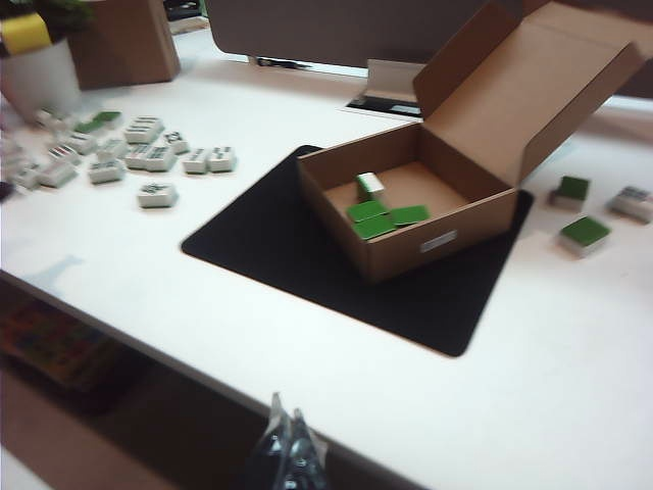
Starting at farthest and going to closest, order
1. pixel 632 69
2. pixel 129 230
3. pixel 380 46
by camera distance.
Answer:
pixel 380 46 > pixel 129 230 > pixel 632 69

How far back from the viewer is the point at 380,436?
37.1 centimetres

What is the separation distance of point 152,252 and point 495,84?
0.49m

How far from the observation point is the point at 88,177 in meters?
0.73

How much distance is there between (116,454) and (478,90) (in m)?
1.16

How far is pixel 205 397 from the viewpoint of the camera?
1264 mm

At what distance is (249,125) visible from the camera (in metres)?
0.84

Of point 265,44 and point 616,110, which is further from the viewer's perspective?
point 265,44

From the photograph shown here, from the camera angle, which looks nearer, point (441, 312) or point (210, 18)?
point (441, 312)

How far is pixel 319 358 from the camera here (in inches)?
17.04

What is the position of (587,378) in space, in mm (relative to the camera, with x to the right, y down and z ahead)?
(216, 114, 396)

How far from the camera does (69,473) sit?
1.13 m

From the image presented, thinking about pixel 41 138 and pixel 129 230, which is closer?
pixel 129 230

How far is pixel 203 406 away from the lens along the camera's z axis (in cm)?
124.1

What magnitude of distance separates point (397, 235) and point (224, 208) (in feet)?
0.90

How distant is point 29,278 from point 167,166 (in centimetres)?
25.7

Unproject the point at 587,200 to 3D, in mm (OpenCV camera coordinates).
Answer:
(320, -54, 586)

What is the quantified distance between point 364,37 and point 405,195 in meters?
0.44

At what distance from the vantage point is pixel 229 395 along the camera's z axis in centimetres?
43.1

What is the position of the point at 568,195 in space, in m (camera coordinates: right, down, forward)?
(0.287, -0.058, 0.565)

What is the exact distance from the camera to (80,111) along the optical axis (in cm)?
94.6

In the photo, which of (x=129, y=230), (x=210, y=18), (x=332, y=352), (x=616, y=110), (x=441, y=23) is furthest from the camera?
(x=210, y=18)

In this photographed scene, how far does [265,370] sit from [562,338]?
0.902 ft
